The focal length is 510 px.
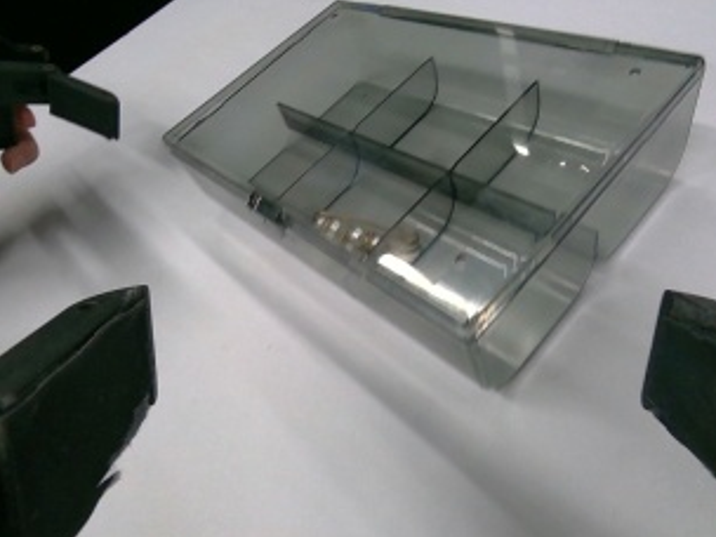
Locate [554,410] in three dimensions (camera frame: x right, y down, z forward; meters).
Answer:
(0.062, 0.045, 0.162)

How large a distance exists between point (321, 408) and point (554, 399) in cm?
8.0

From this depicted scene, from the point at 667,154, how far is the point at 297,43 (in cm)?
18.0

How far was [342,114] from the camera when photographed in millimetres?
294

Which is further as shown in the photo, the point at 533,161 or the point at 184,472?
the point at 533,161

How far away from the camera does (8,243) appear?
33.3 centimetres

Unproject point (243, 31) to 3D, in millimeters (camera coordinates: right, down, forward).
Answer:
(-92, -190, 406)

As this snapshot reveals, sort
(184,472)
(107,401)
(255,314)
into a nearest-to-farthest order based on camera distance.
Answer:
1. (107,401)
2. (184,472)
3. (255,314)

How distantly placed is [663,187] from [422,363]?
0.371ft

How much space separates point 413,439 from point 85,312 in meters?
0.12

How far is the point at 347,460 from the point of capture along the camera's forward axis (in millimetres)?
174

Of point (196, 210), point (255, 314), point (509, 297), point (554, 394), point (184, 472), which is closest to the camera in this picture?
point (509, 297)

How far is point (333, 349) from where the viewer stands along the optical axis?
0.20m

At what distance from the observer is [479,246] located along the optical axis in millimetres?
208

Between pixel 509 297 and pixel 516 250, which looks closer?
pixel 509 297

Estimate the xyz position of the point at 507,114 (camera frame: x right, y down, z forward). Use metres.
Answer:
(0.062, -0.064, 0.213)

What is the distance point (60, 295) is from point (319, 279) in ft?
0.52

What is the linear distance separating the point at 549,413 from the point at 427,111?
16.9cm

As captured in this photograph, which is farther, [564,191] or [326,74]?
[326,74]

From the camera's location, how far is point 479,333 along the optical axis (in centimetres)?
13.8

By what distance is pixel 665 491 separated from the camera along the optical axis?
0.14m

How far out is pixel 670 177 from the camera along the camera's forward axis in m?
0.20

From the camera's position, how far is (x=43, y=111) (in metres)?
0.45
